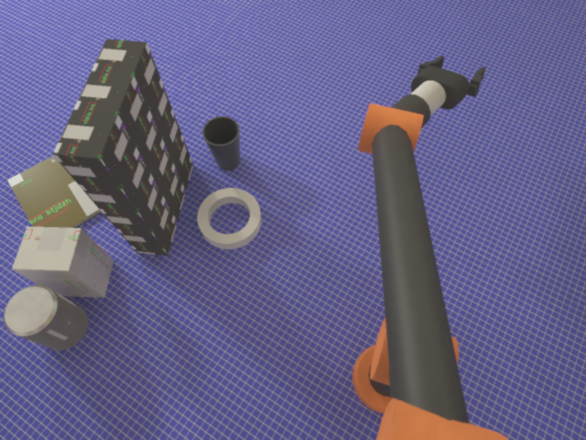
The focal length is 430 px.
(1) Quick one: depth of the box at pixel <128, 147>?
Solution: about 56.7 centimetres
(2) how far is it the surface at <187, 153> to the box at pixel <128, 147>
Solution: about 23.9 centimetres
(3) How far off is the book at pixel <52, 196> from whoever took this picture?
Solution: about 80.8 centimetres
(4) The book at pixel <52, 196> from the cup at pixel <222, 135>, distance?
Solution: about 33.9 centimetres
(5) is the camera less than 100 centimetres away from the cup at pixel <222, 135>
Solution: yep
